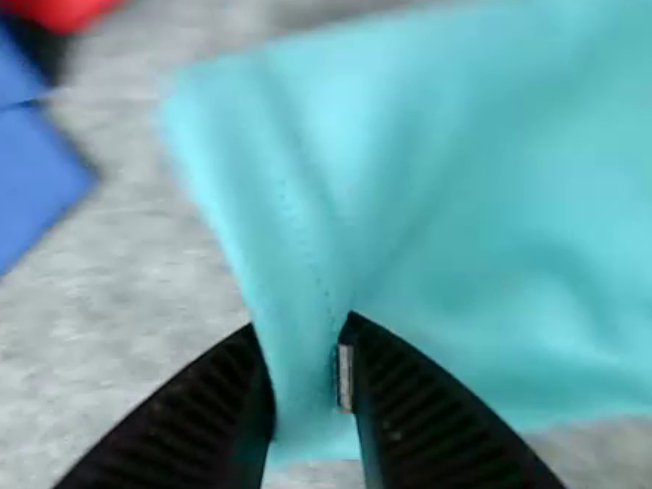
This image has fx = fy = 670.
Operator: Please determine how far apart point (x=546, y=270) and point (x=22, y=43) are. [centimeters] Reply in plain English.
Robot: approx 15.6 cm
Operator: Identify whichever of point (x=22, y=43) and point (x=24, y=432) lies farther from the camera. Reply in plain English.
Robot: Point (x=24, y=432), by depth.
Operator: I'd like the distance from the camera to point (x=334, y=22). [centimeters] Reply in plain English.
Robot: It's roughly 17.2 cm from the lens.
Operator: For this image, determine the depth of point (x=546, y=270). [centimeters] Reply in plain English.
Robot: It's roughly 19.1 cm from the lens.
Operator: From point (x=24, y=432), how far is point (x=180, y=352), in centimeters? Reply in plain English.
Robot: I get 6.5 cm.
